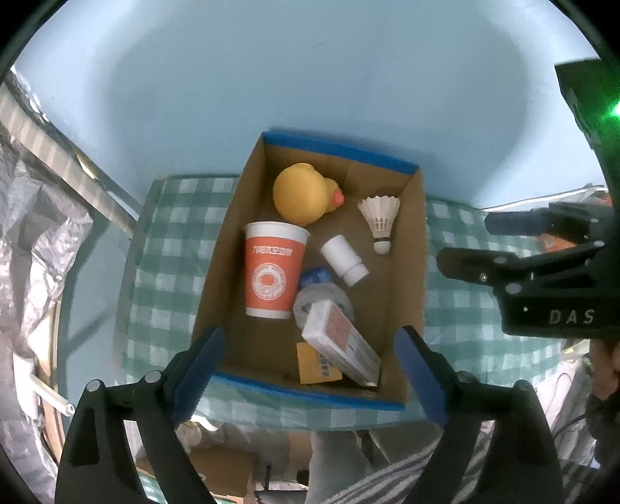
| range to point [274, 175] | 349 mm |
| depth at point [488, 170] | 292 mm |
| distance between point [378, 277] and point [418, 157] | 190 mm |
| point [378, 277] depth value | 332 mm |
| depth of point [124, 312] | 279 mm |
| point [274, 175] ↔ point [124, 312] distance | 324 mm |
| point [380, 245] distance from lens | 333 mm |
